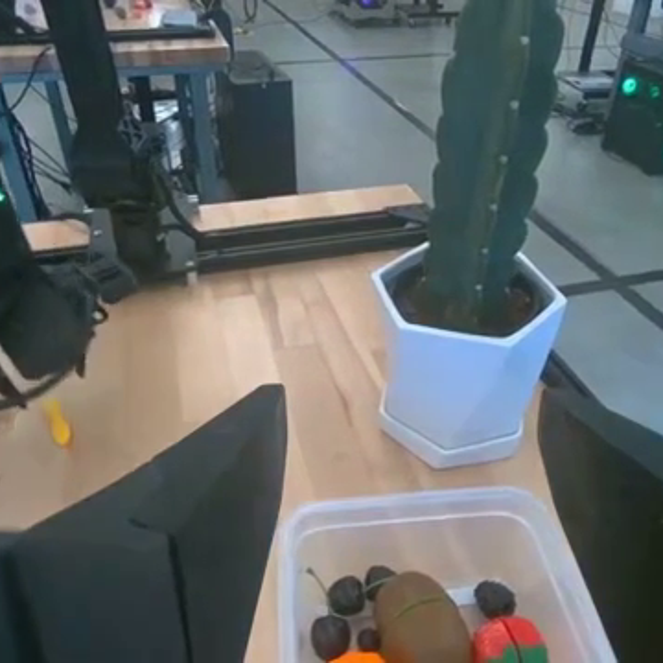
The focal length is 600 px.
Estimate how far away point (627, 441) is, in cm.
8.3
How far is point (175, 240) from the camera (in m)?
0.72
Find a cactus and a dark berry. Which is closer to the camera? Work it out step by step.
Cactus: at (500, 67), depth ≈ 33.6 cm
Dark berry: at (492, 595), depth ≈ 37.1 cm
Comparison: 33.6 < 37.1
Answer: cactus
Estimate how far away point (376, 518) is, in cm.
38.4
